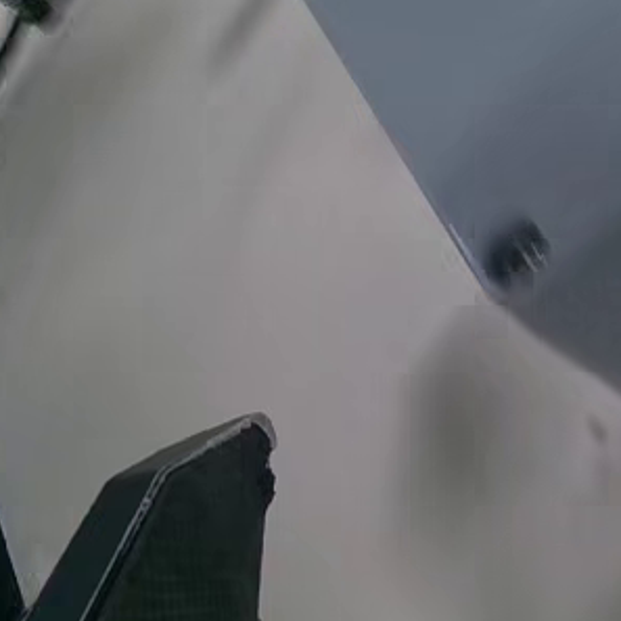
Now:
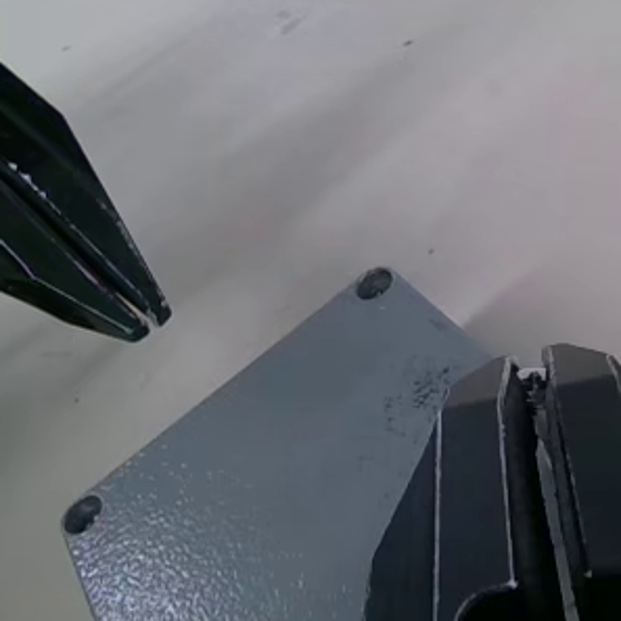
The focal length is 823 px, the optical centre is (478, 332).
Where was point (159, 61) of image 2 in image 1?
out of view
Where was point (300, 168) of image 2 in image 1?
out of view
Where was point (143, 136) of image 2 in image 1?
out of view
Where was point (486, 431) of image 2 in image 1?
on the gripper
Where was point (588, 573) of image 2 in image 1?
on the gripper
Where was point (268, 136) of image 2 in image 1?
out of view
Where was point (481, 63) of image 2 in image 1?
out of view
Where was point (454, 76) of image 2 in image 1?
out of view
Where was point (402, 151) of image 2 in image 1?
out of view
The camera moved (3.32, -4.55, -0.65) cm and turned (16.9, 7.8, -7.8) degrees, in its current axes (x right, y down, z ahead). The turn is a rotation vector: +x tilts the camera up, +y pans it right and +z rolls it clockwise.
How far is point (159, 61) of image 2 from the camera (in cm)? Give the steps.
Match in image 1: out of view, so can't triangulate
Estimated depth ≈ 32.4 cm
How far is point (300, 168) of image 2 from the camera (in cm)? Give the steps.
Match in image 1: out of view, so can't triangulate
Estimated depth ≈ 25.7 cm
